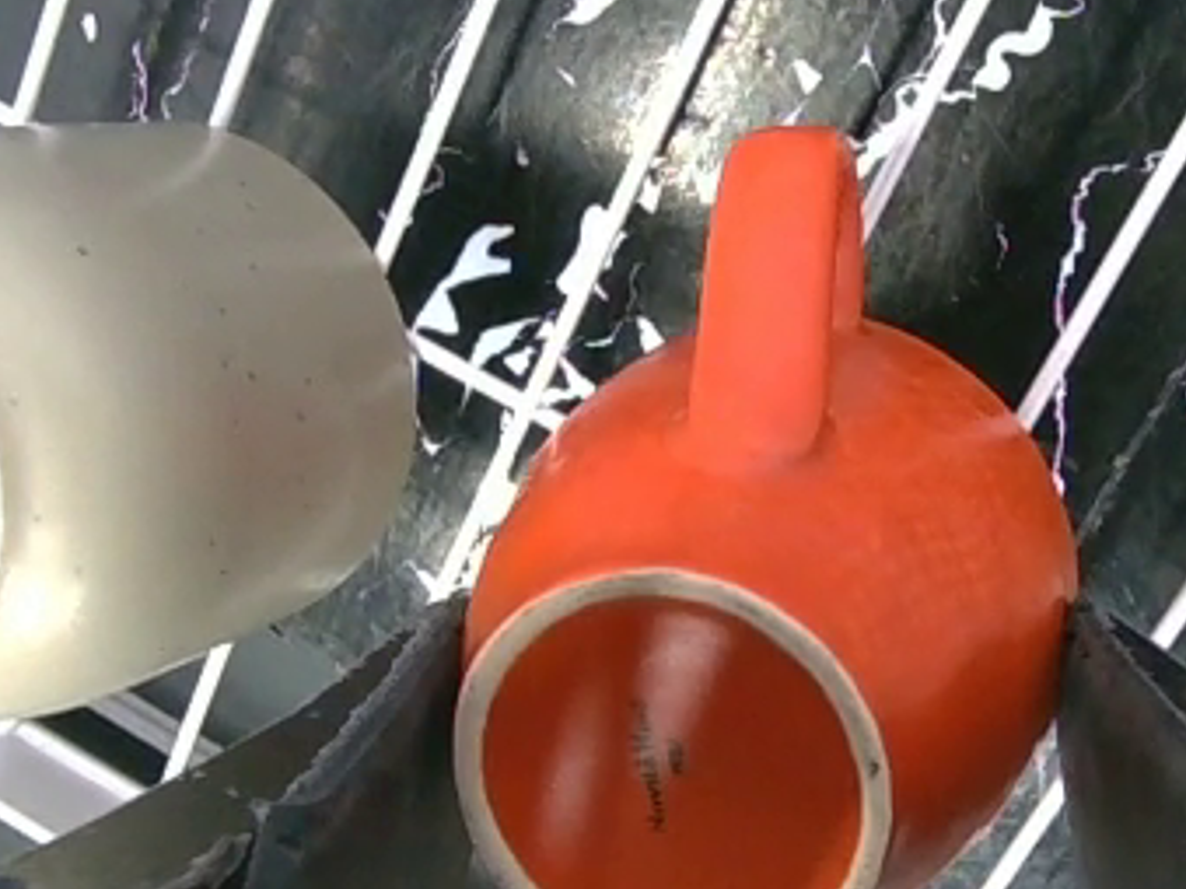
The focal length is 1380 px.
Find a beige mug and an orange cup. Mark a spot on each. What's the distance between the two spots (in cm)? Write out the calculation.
Beige mug: pixel (36, 411), depth ≈ 12.5 cm
Orange cup: pixel (774, 586), depth ≈ 11.0 cm
Difference across the image ≈ 7.0 cm
Depth difference = 12.5 - 11.0 = 1.5 cm
Total distance = sqrt(difference across the image^2 + depth difference^2) = sqrt(7.0^2 + 1.5^2) = 7.2 cm
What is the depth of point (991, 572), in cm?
12.8
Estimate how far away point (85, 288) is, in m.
0.130
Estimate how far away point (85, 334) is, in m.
0.128
